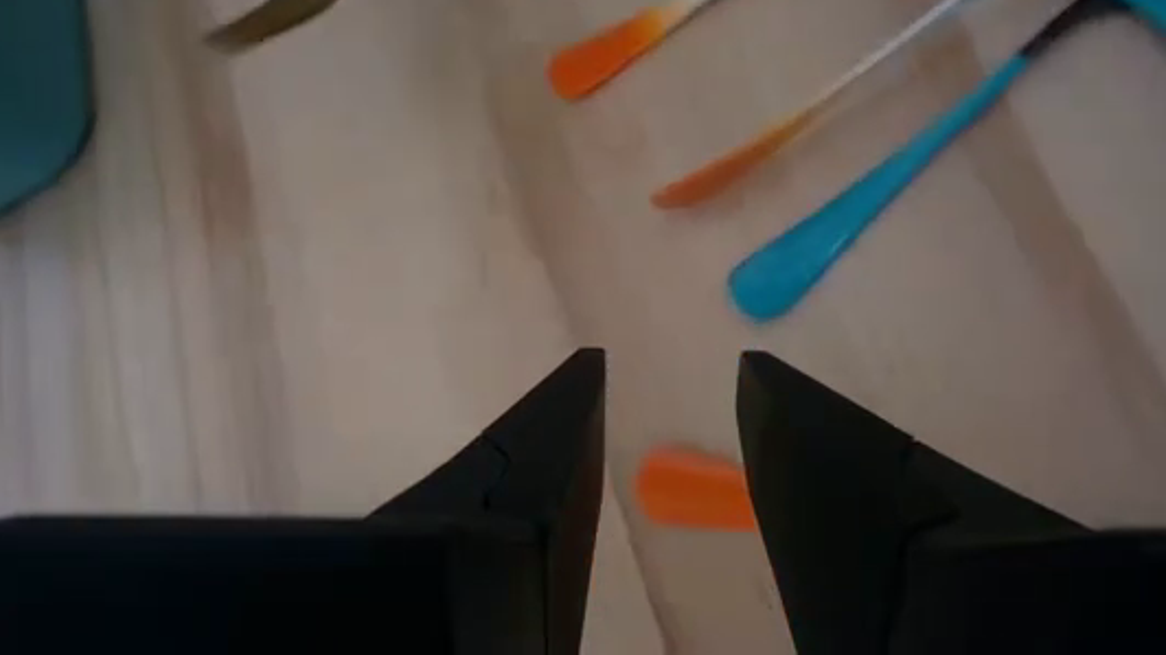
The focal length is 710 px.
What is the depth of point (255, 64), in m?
0.296
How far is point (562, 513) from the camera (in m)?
0.066
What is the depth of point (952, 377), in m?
0.179
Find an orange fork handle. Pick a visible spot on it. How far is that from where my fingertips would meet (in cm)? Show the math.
Where the fingertips would meet: pixel (684, 392), depth ≈ 11.0 cm
Orange fork handle: pixel (691, 491), depth ≈ 19.7 cm
Ahead = object depth - fingertip depth = 19.7 - 11.0 = 8.7 cm
Right of the fingertips ≈ 1.0 cm
Down from the fingertips ≈ 4.3 cm
Total distance = √(ahead² + right² + down²) = √(8.7² + 1.0² + 4.3²) = 9.8 cm
